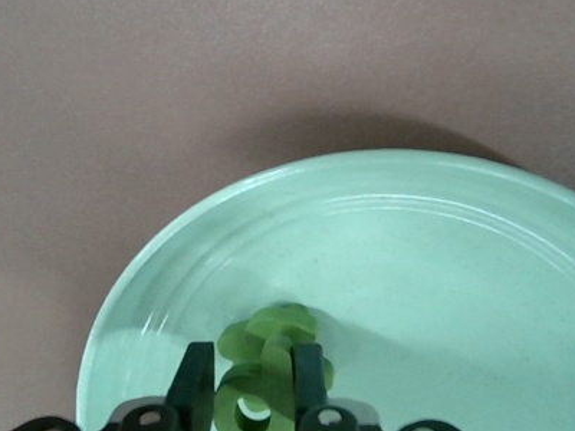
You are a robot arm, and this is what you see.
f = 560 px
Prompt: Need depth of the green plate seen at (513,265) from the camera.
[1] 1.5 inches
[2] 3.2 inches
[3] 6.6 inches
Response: 3

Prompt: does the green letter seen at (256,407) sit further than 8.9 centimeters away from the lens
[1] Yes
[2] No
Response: 1

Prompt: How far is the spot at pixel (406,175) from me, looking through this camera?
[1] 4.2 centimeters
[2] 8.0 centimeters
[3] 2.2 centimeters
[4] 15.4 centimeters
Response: 4

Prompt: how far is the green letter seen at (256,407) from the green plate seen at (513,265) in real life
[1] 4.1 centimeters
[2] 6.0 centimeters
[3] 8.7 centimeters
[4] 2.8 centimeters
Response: 3

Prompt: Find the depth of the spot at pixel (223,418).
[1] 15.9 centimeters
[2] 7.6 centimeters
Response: 1

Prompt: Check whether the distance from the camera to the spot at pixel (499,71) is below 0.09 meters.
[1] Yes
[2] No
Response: 2

